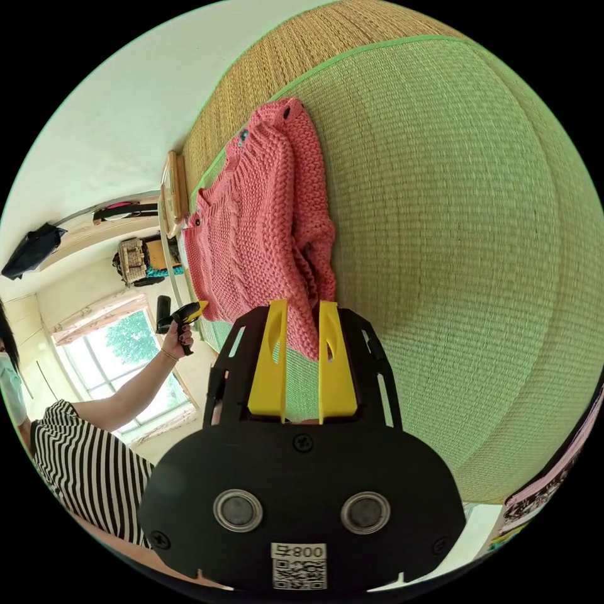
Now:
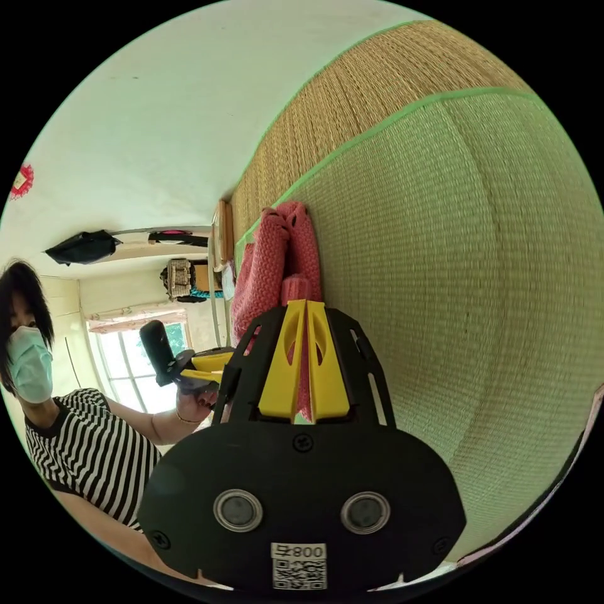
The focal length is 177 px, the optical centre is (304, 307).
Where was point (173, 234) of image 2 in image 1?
[119, 208]
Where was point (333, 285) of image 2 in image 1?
[352, 191]
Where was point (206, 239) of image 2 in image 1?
[155, 205]
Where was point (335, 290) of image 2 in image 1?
[355, 196]
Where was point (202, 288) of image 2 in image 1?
[159, 266]
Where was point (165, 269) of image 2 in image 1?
[117, 254]
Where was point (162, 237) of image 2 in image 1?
[108, 213]
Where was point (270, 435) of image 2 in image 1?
on the gripper
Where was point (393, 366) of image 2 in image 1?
[457, 284]
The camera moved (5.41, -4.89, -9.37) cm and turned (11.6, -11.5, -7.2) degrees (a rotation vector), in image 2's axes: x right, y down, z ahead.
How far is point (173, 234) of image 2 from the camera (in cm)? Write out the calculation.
Match in image 1: (119, 208)
Lens distortion: too large to triangulate
Depth by eye ≈ 101.2 cm
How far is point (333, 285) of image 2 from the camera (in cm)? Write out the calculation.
Match in image 1: (352, 191)
Lens distortion: too large to triangulate
Depth by eye ≈ 26.3 cm
